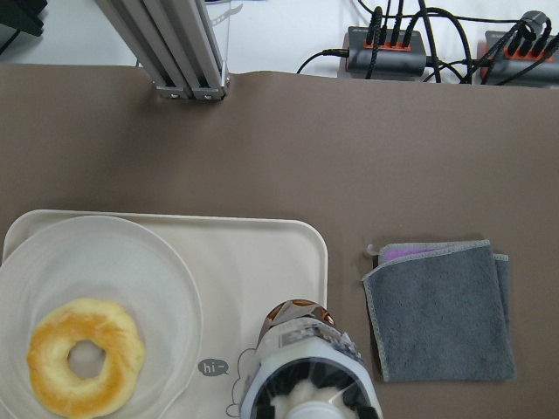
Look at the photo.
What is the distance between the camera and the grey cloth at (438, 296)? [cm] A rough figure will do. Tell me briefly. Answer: The camera is separated from the grey cloth at (438, 296) by 38 centimeters.
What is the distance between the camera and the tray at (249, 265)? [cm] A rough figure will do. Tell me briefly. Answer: The camera is separated from the tray at (249, 265) by 39 centimeters.
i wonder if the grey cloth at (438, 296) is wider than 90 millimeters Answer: yes
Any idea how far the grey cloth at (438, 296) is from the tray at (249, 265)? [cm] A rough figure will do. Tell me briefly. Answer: The estimated distance from the tray at (249, 265) to the grey cloth at (438, 296) is 18 centimeters.
